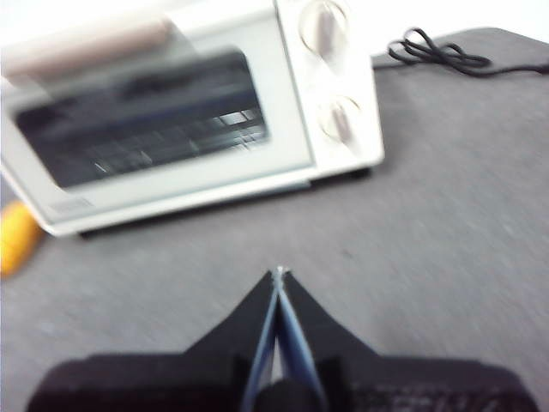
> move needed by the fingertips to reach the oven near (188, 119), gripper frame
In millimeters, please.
left 83 mm / up 18 mm / forward 238 mm
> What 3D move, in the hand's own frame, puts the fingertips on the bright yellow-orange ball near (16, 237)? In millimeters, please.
left 290 mm / down 115 mm / forward 270 mm
